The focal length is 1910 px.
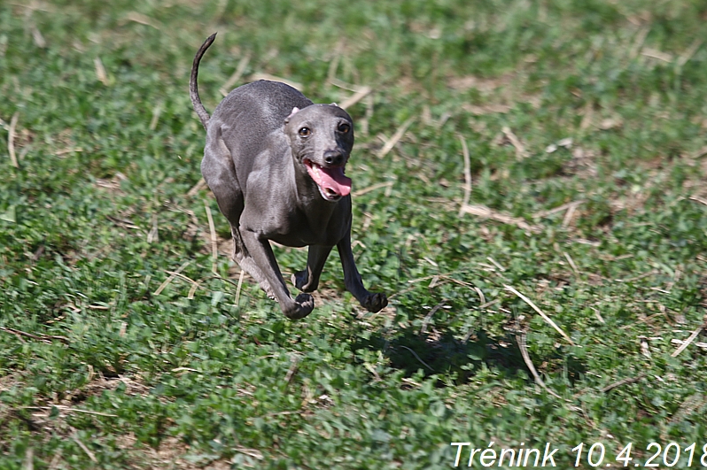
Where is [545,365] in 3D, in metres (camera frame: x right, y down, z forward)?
(1.12, 0.76, 11.14)

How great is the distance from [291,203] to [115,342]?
1724mm

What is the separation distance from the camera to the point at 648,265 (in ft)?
43.3

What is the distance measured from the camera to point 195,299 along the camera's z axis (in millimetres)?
11848

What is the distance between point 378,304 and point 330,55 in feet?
30.4

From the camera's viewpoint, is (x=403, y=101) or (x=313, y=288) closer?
(x=313, y=288)

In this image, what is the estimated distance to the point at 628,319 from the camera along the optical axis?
39.4 ft

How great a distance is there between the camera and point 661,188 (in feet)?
50.1

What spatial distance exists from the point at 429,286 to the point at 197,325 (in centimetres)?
169

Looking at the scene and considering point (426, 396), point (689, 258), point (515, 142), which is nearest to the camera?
point (426, 396)

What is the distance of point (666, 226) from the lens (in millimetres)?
14083

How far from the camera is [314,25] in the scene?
2054 centimetres

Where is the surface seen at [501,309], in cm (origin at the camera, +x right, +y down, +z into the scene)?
(93, 47, 1205)

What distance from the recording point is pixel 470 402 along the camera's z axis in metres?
10.2

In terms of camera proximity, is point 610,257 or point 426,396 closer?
point 426,396

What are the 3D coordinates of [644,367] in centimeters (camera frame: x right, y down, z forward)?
(168, 77, 1107)

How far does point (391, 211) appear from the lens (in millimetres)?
14111

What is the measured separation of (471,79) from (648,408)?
29.5 ft

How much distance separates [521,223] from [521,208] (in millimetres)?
320

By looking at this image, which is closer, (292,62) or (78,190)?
(78,190)

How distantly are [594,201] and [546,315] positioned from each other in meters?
3.05

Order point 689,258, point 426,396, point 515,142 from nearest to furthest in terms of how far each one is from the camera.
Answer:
point 426,396 → point 689,258 → point 515,142

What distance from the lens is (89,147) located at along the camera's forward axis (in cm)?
1503
